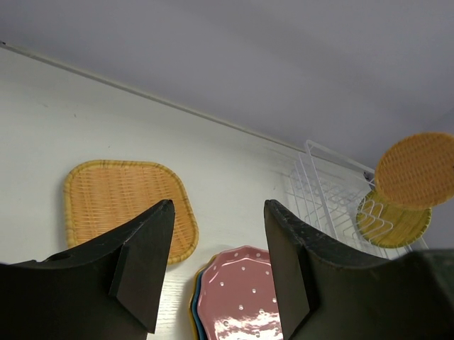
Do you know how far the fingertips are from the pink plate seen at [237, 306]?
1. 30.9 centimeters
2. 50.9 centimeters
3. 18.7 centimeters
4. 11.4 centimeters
1.
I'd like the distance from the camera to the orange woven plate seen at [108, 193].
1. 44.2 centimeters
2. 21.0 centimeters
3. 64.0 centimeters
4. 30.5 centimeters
1.
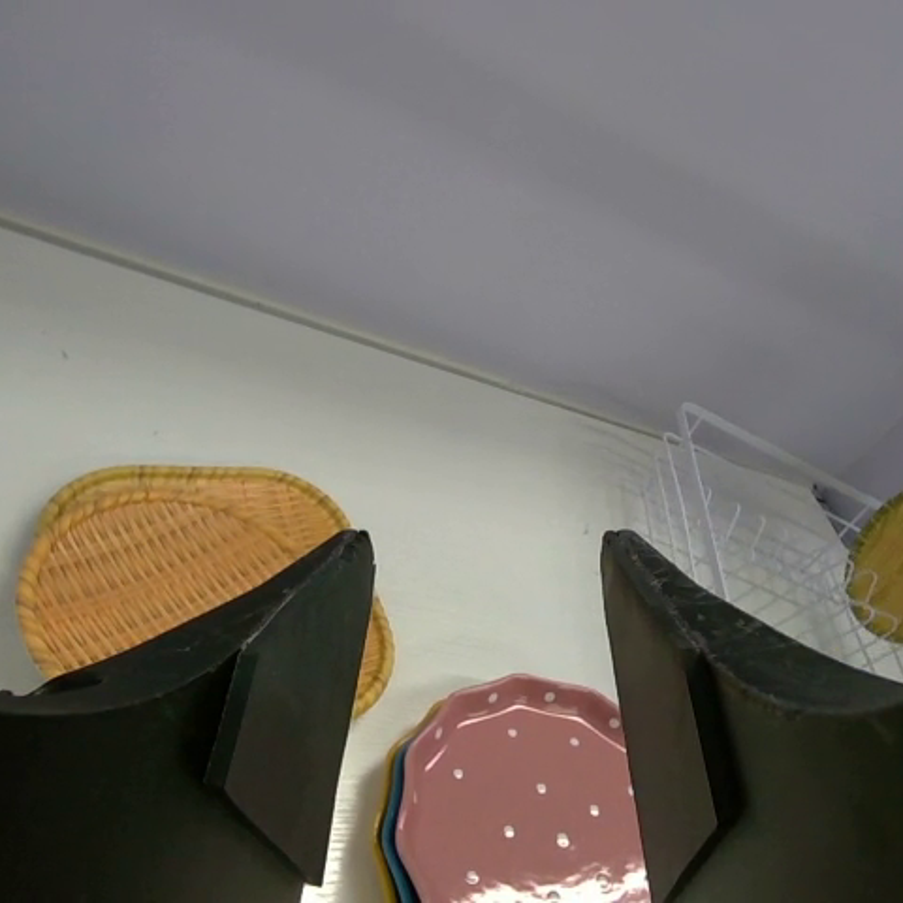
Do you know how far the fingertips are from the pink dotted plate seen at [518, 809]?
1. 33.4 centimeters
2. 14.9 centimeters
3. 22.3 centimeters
1.
